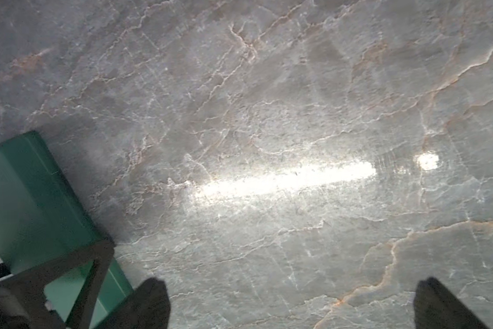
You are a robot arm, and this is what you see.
(1) Moving forward 0.2 metres along where it's aimed, does the hand stay short of the green case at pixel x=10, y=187?
Solution: nope
(2) If the gripper were to line up with the green case, would it shift left or right? Tell me briefly.
Solution: I'd say left.
